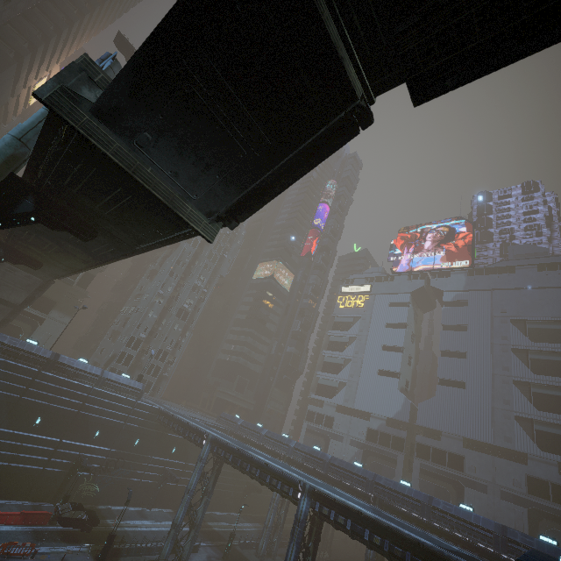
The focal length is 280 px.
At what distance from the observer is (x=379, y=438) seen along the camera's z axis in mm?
57812

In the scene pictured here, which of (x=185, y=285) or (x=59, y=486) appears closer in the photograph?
(x=59, y=486)

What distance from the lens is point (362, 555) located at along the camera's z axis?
52.1 metres

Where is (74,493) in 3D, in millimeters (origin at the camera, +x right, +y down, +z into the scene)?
(-24125, 24944, 32781)

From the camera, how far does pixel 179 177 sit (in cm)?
859

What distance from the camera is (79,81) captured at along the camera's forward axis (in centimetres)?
709

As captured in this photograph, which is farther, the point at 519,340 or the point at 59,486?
the point at 519,340

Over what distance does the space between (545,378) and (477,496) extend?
22704mm

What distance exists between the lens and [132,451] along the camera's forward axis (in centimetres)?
3794

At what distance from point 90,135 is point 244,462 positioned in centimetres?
2974

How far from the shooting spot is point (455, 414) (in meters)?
52.4

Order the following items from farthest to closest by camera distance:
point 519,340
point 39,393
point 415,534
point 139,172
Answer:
1. point 519,340
2. point 39,393
3. point 415,534
4. point 139,172

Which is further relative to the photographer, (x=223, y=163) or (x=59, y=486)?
(x=59, y=486)

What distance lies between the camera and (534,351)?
167 feet

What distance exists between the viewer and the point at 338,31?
279 inches

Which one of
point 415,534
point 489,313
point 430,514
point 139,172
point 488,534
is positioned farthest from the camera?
point 489,313

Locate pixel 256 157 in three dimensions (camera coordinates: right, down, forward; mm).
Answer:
(-728, -3722, 8477)

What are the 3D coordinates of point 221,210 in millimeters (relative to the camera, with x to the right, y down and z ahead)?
(-2001, -2356, 9484)

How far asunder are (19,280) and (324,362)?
64.9m

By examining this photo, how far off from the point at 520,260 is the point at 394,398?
41961mm

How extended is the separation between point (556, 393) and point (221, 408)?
63.9m

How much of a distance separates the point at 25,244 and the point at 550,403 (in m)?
71.2

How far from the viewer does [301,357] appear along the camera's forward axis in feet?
262
